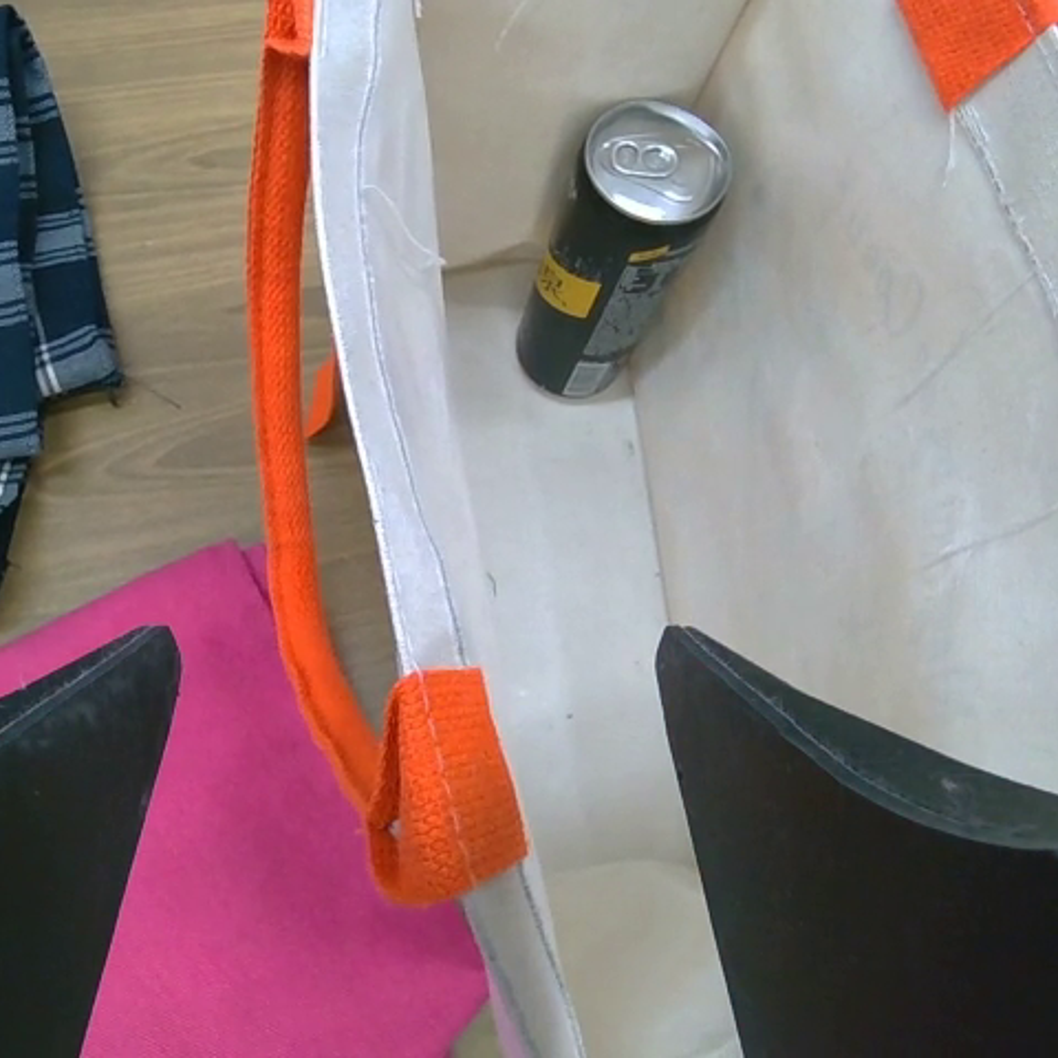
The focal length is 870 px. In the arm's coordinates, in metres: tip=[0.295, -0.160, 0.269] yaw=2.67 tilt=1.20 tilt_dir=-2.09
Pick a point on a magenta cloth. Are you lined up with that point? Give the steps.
Magenta cloth: at (256, 946)
Going straight down, the gripper lands at: (410, 658)
Gap right in the image ≈ -0.045 m
Gap up in the image ≈ -0.075 m
Image right, in the arm's axes = (cos(yaw), sin(yaw)) = (cos(2.67), sin(2.67)) = (-0.891, 0.454)
Image up, in the arm's axes = (-sin(yaw), cos(yaw)) = (-0.454, -0.891)
Move = gap right × image right + gap up × image up = -0.045 × (-0.891, 0.454) + (-0.075) × (-0.454, -0.891) = (0.074, 0.046) m
Goal = tip + move = (0.295, -0.160) + (0.074, 0.046) = (0.369, -0.114) m
Distance to move = √(0.074² + 0.046²) = 0.087 m
Lined up (within 0.02 m)? 0.087 ≥ 0.02, so no
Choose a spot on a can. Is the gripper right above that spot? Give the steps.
Can: at (653, 166)
Going straight down, the gripper lands at: (410, 658)
Gap right in the image ≈ 0.092 m
Gap up in the image ≈ 0.198 m
Image right, in the arm's axes = (cos(yaw), sin(yaw)) = (cos(2.67), sin(2.67)) = (-0.891, 0.454)
Image up, in the arm's axes = (-sin(yaw), cos(yaw)) = (-0.454, -0.891)
Move = gap right × image right + gap up × image up = 0.092 × (-0.891, 0.454) + 0.198 × (-0.454, -0.891) = (-0.172, -0.135) m
Goal = tip + move = (0.295, -0.160) + (-0.172, -0.135) = (0.123, -0.295) m
Distance to move = √((-0.172)² + (-0.135)²) = 0.219 m
Lined up (within 0.02 m)? 0.219 ≥ 0.02, so no
